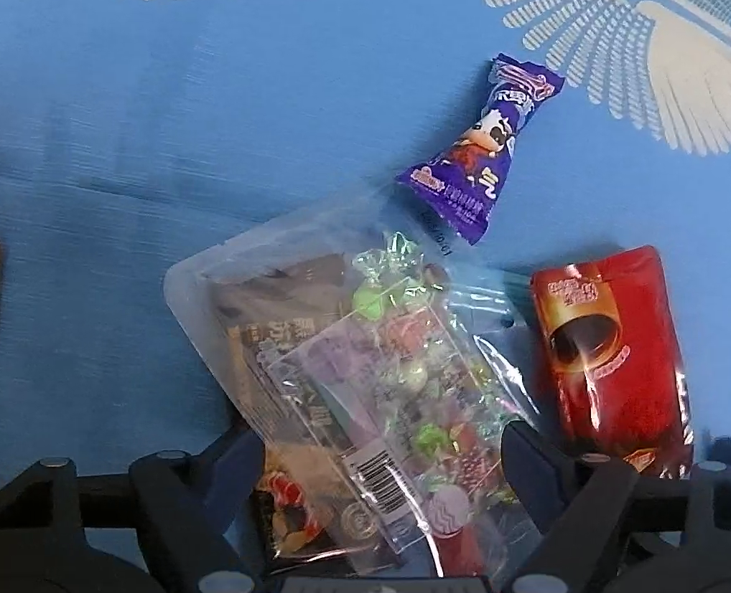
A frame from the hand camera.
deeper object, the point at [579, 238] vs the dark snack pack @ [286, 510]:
The point at [579, 238]
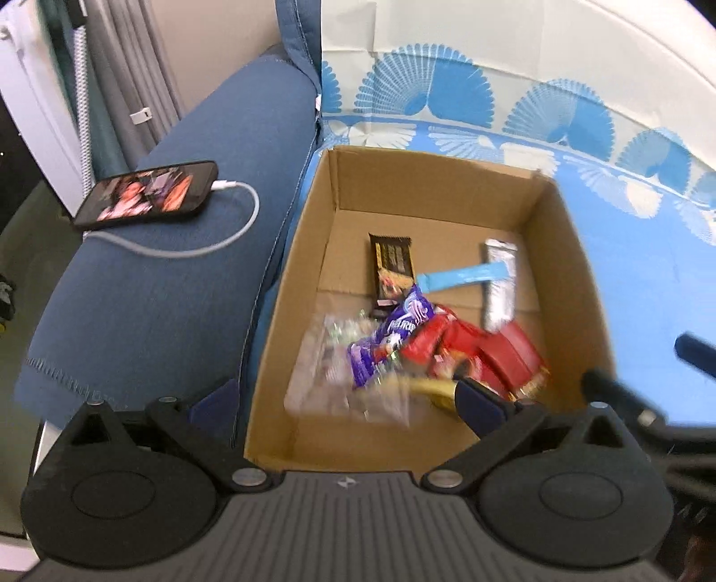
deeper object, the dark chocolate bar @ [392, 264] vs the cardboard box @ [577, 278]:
The dark chocolate bar
